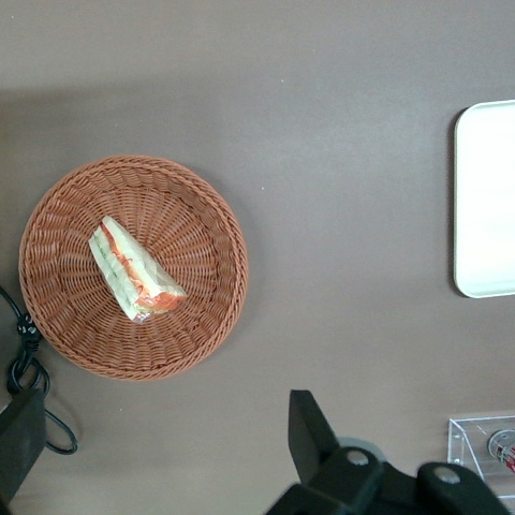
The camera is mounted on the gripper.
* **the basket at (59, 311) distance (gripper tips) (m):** 0.44
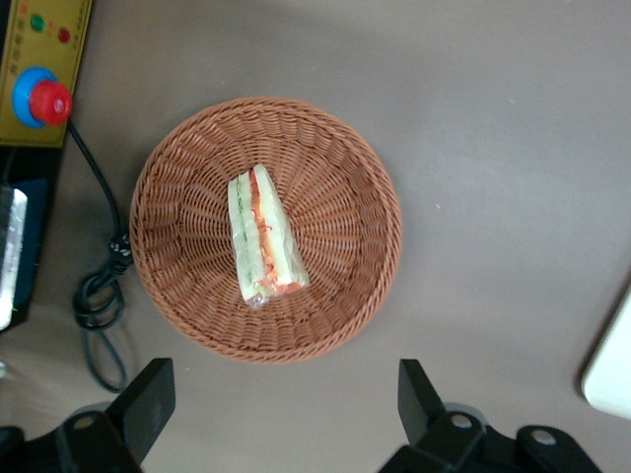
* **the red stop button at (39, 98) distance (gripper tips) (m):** 0.36
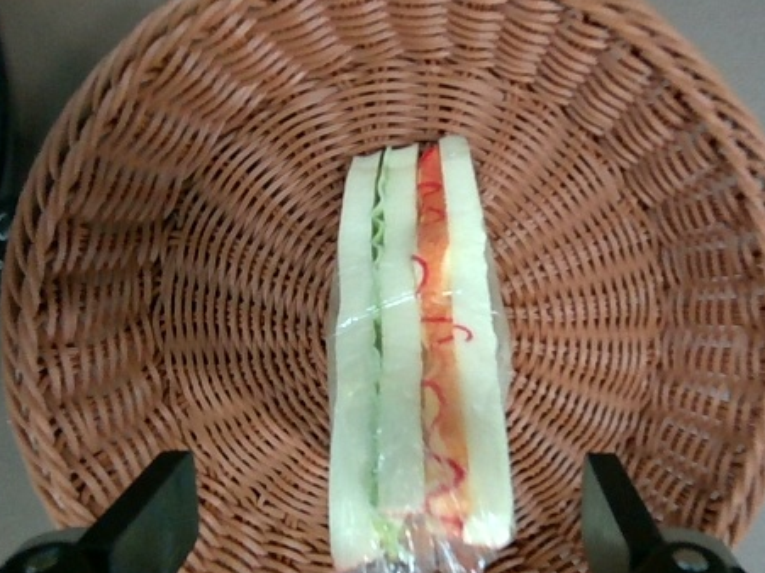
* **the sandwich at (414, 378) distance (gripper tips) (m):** 0.03
